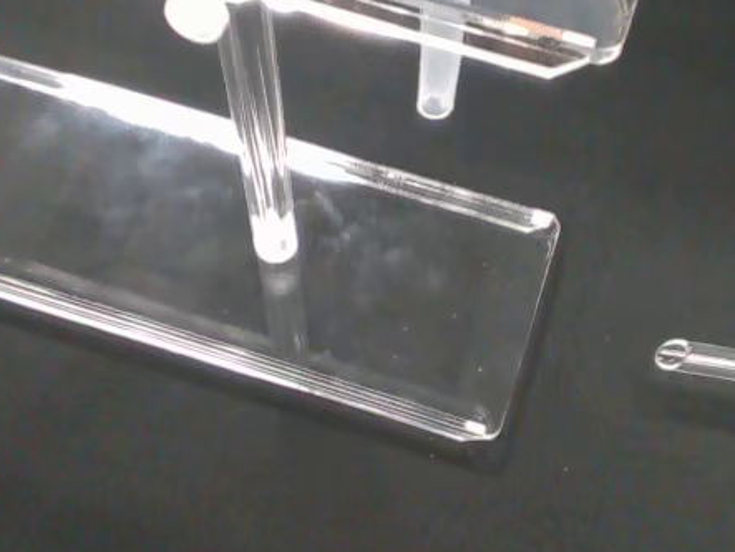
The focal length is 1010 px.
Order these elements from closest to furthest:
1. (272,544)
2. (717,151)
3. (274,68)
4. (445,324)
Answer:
(274,68) < (272,544) < (445,324) < (717,151)

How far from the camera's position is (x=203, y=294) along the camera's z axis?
37.8 cm

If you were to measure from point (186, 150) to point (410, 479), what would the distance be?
0.16 m

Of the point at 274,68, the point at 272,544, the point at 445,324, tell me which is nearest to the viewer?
the point at 274,68

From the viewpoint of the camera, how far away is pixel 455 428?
1.161 ft

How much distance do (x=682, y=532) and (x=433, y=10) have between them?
0.21m

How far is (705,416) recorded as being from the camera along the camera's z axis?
0.36 metres

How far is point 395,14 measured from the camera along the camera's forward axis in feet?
0.67

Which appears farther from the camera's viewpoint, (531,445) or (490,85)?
(490,85)

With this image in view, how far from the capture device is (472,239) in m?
0.39

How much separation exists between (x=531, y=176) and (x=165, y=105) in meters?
0.15

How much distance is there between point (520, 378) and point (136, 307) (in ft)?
0.47

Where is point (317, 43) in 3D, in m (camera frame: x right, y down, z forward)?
(-0.021, -0.101, 0.437)

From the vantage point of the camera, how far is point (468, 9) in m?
0.20

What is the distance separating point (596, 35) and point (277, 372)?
20.1 cm

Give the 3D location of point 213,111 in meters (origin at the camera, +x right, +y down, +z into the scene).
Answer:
(-0.063, -0.068, 0.419)

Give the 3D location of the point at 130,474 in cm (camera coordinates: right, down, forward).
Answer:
(-7.9, 6.7, 34.6)

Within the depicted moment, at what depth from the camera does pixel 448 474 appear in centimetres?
34.6

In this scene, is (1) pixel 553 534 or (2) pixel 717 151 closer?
(1) pixel 553 534

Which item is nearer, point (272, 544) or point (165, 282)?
point (272, 544)

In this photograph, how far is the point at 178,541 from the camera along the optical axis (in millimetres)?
336

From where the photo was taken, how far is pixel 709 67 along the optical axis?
43.2 centimetres

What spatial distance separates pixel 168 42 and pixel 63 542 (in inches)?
8.35
